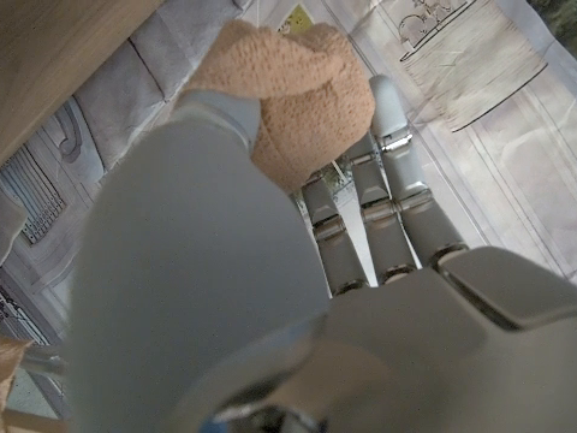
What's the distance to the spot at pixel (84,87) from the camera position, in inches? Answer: It's roughly 21.6 in from the lens.
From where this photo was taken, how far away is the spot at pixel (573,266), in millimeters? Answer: 276 mm from the camera.
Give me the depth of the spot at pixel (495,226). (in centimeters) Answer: 29.5 cm from the camera.
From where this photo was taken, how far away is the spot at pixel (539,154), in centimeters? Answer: Approximately 27.0 cm.
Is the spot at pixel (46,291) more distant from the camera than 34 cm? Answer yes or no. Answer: yes
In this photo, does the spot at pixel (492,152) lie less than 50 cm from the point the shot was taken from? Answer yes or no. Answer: yes
